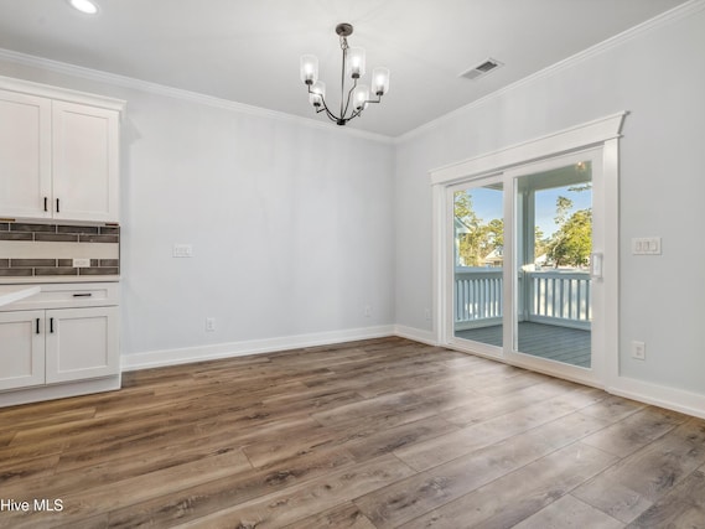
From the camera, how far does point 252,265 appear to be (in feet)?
13.2

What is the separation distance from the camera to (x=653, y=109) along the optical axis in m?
2.60

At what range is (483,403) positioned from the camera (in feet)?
8.54

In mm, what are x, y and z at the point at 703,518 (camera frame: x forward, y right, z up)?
(1456, 1411, -1024)

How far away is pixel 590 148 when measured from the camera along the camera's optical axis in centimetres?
299

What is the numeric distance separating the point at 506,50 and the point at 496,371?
2.80m

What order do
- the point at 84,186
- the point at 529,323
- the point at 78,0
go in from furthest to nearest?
the point at 529,323 → the point at 84,186 → the point at 78,0

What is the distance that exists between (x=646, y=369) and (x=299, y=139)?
157 inches

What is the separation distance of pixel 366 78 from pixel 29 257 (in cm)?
336

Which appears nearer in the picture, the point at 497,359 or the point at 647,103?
the point at 647,103

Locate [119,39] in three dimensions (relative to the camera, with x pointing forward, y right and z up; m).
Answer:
(2.74, -1.82, 1.76)

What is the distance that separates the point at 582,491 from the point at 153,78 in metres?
4.41

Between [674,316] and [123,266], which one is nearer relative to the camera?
[674,316]

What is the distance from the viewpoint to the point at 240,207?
394 cm

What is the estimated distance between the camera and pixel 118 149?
117 inches

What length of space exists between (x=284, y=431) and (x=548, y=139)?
324cm

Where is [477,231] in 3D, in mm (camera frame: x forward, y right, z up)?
(4146, 1447, 387)

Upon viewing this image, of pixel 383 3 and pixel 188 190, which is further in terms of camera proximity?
pixel 188 190

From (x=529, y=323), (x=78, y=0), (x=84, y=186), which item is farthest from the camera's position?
(x=529, y=323)

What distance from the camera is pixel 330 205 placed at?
4.55 meters

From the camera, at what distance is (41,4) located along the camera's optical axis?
7.73 feet

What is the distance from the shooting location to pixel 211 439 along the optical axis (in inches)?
81.1

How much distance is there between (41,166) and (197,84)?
1.54 meters
